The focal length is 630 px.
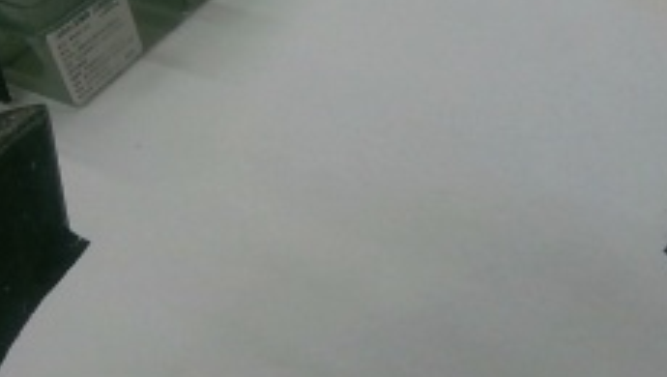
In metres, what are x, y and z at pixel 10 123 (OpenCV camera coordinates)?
(-0.043, -0.009, 0.082)

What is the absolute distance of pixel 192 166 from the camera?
0.192 m

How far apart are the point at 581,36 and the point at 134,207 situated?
0.535 feet

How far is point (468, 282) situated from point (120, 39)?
0.477 ft

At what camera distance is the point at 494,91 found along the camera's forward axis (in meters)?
0.206

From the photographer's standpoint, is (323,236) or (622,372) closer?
(622,372)

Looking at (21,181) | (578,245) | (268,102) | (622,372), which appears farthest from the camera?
(268,102)

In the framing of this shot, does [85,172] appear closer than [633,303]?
No

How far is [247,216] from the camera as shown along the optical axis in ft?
0.584

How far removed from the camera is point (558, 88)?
205 mm

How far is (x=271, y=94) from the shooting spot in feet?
0.702

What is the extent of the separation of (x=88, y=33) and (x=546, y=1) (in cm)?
16.9

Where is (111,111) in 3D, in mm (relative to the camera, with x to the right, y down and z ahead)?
(-76, -26, 213)

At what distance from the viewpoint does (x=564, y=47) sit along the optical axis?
219mm

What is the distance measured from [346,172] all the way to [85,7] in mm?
101

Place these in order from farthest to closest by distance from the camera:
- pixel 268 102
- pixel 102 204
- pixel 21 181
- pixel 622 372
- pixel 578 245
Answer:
pixel 268 102, pixel 102 204, pixel 578 245, pixel 622 372, pixel 21 181

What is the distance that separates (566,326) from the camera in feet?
0.486

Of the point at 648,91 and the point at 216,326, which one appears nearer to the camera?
the point at 216,326

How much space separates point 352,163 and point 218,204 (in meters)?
0.041

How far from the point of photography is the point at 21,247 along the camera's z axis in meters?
0.081

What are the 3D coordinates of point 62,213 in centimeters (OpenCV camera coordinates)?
(-3.9, 0.4, 9.2)

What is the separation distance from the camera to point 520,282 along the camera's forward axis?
0.157 meters

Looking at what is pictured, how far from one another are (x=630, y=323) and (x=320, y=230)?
78mm
